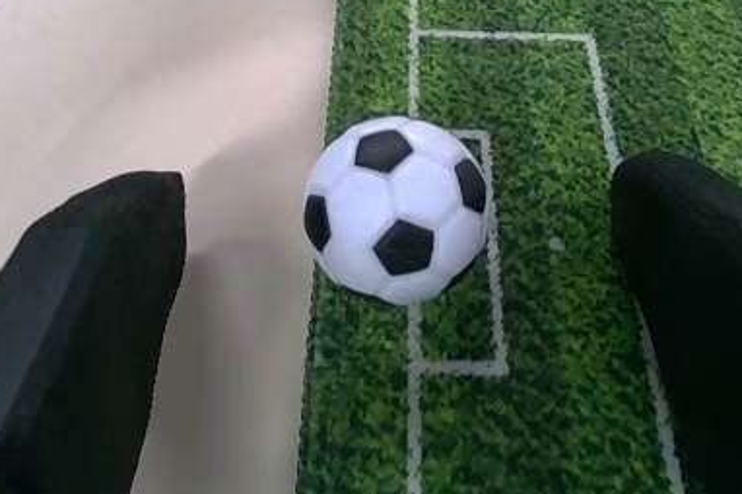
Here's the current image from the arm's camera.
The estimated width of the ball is 2.1cm.
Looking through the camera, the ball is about 8.6cm away.
